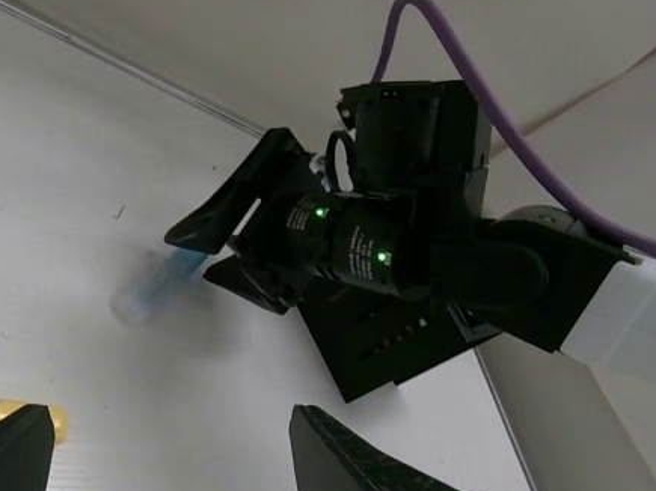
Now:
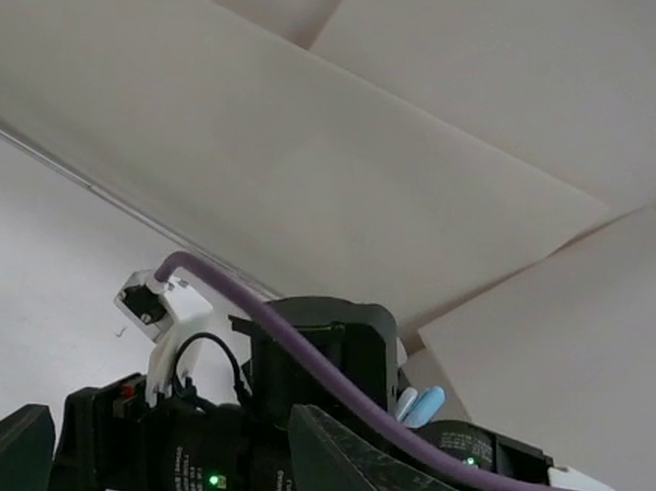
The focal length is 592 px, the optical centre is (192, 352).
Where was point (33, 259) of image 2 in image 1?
[5, 135]
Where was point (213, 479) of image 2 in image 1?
moved
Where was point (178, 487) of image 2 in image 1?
moved
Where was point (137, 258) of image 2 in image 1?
[133, 122]
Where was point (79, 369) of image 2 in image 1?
[73, 263]
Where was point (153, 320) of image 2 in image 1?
moved
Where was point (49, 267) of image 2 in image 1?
[25, 143]
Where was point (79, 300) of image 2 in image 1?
[65, 180]
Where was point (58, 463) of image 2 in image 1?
moved
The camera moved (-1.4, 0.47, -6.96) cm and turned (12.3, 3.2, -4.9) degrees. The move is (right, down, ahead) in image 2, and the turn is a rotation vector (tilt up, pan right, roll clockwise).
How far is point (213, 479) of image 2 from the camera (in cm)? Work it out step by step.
In image 1: it moved, so can't triangulate
Depth: about 30.5 cm
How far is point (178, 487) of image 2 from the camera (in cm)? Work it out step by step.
In image 1: it moved, so can't triangulate
Depth: about 31.6 cm
